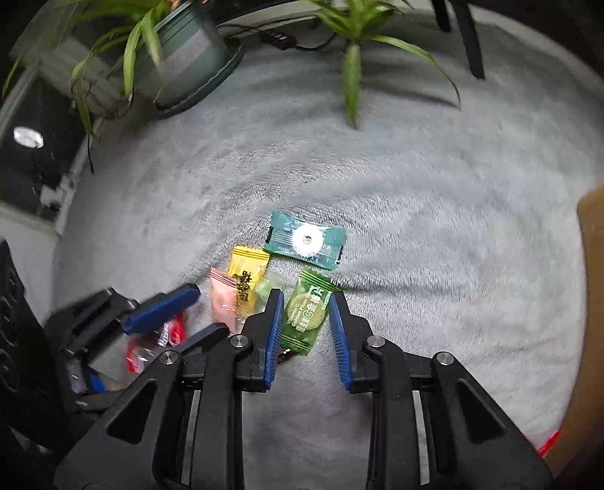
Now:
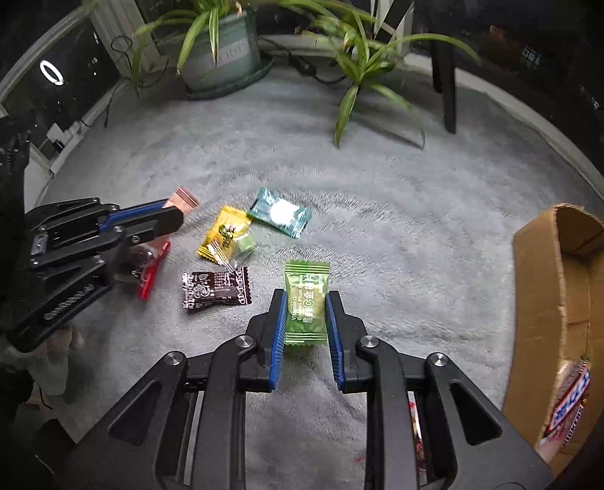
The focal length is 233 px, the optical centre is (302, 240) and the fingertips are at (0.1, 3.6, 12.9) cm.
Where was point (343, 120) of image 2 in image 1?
[353, 90]
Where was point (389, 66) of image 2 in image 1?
[389, 8]
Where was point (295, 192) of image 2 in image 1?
[319, 209]
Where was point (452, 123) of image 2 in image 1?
[480, 67]
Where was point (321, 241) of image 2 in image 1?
[366, 267]
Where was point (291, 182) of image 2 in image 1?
[309, 194]
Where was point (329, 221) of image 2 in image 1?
[372, 239]
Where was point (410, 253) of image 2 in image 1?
[480, 257]
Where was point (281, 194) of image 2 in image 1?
[301, 215]
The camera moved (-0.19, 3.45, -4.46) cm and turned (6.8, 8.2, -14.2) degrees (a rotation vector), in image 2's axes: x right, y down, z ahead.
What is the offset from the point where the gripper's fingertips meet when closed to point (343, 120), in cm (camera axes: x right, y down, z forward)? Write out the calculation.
In image 1: (353, 90)
Lens distortion: too large to triangulate
Estimated depth ≈ 19.3 cm
Right of the camera ≈ 3.8 cm
Down from the camera ≈ -11.1 cm
Offset = (right, down, depth) - fingertips = (3.8, -11.1, 19.3) - (0.1, 3.6, 12.9) = (3.7, -14.7, 6.4) cm
Between the fingers? no
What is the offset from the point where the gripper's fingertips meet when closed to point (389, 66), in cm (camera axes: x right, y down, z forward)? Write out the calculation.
In image 1: (389, 8)
Lens distortion: too large to triangulate
Estimated depth ≈ 16.4 cm
Right of the camera ≈ 8.3 cm
Down from the camera ≈ -16.6 cm
Offset = (right, down, depth) - fingertips = (8.3, -16.6, 16.4) - (0.1, 3.6, 12.9) = (8.2, -20.2, 3.5) cm
Between the fingers? no
